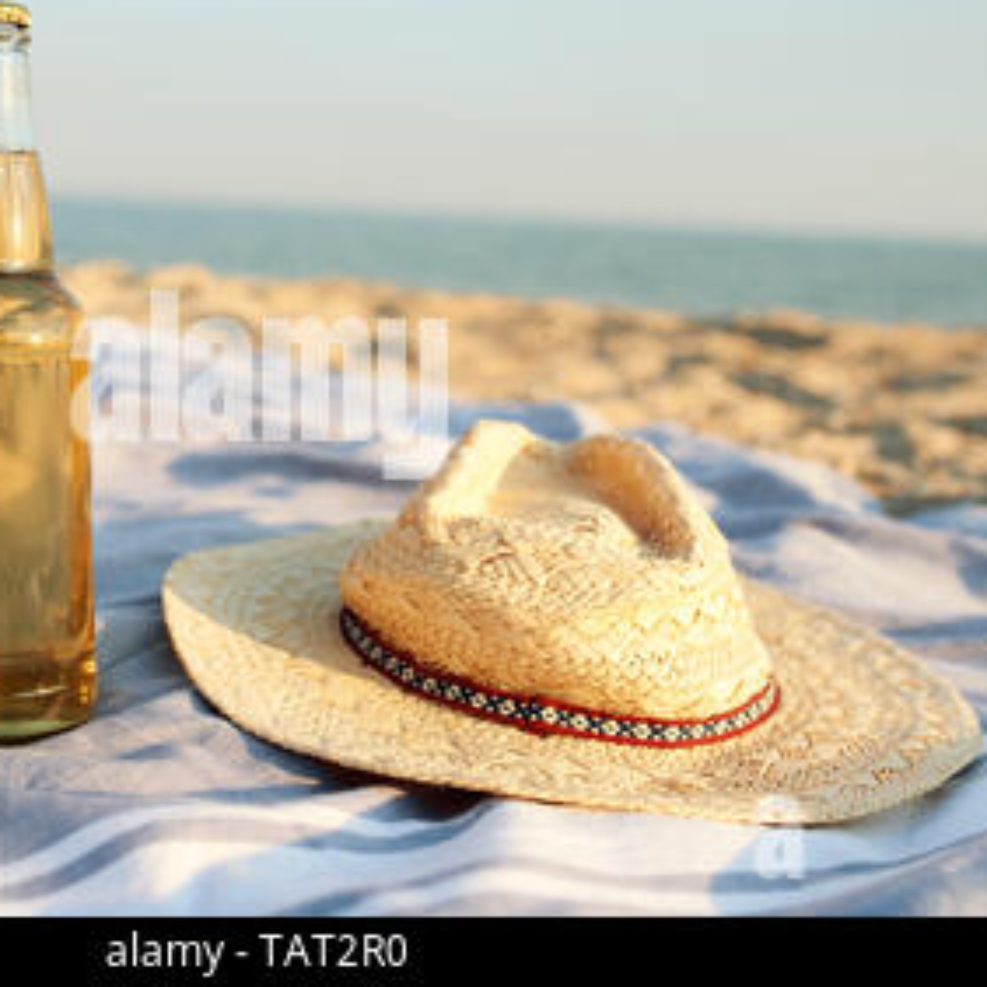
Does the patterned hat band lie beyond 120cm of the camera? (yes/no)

no

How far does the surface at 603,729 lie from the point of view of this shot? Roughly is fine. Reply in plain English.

The scene depth at the surface at 603,729 is 70cm.

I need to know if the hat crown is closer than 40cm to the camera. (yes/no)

no

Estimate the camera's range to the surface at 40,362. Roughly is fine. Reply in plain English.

The surface at 40,362 appears at a camera distance of 67cm.

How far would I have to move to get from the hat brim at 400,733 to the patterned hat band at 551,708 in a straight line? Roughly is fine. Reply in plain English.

The vector from the hat brim at 400,733 to the patterned hat band at 551,708 has a length of 6cm.

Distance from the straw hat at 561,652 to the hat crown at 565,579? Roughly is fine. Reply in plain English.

Measured in 3D, the distance from the hat crown at 565,579 to the straw hat at 561,652 is 3cm.

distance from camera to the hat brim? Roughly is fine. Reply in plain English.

The hat brim sits 70cm from the camera.

